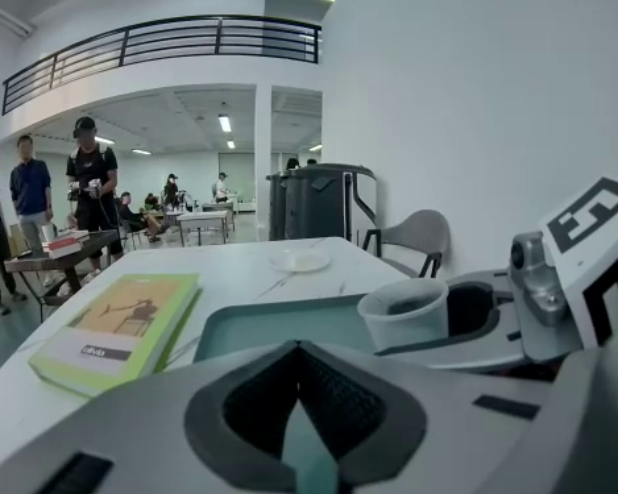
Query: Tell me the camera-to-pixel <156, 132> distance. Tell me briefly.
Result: 11.8 ft, roughly.
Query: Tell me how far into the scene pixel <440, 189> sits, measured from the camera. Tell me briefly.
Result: 3.7 ft, roughly.
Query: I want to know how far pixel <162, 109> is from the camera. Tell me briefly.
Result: That's 8.8 ft.
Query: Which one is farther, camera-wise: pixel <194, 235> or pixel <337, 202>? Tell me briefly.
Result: Pixel <194, 235> is more distant.
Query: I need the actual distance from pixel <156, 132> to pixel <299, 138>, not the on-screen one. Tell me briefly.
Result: Around 11.7 ft, point to point.
